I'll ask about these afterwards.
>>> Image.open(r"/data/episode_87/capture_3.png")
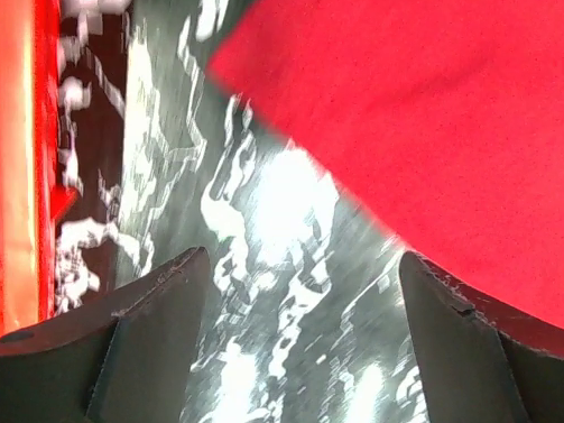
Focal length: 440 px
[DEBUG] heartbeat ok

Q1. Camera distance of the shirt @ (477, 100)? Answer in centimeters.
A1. 25.0

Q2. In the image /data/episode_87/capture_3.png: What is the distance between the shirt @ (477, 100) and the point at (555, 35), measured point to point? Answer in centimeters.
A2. 5.8

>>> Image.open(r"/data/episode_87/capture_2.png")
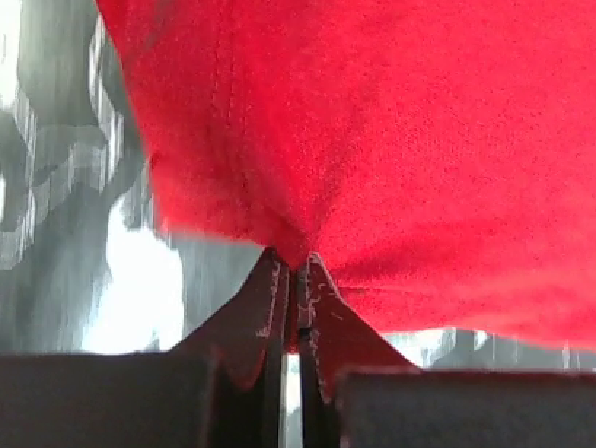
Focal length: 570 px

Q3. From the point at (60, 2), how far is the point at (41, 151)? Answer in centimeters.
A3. 3.8

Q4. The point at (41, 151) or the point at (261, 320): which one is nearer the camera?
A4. point at (261, 320)

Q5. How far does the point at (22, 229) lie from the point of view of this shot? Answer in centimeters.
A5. 15.3

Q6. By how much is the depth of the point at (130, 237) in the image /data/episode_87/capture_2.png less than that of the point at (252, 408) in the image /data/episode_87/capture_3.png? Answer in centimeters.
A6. 16.0

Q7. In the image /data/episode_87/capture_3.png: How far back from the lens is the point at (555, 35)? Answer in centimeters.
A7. 24.0

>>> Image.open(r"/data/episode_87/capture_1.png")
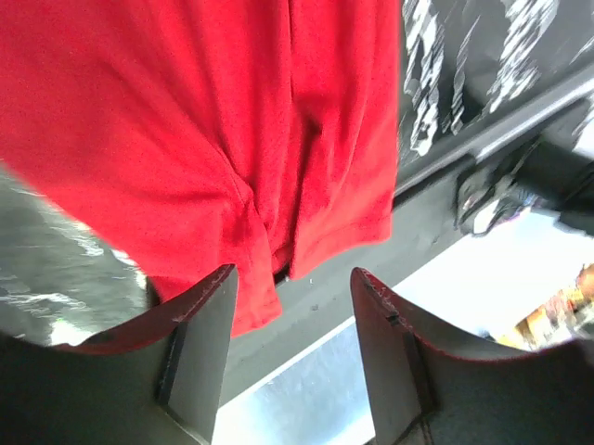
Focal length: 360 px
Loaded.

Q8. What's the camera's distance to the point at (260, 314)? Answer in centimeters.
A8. 32.2

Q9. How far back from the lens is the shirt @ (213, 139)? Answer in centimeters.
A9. 21.2

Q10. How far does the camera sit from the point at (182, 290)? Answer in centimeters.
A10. 25.9

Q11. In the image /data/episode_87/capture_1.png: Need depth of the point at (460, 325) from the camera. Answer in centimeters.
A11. 61.7

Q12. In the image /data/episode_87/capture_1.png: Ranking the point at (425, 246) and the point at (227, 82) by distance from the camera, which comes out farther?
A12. point at (425, 246)

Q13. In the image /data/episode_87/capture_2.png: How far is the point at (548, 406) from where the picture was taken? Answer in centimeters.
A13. 3.2

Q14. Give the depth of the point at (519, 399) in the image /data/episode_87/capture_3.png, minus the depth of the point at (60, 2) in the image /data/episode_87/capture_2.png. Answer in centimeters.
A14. -5.3

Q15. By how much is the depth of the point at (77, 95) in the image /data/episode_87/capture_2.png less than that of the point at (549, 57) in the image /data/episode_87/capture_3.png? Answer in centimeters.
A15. 11.2

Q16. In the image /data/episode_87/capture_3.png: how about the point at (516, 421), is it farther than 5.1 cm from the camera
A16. Yep

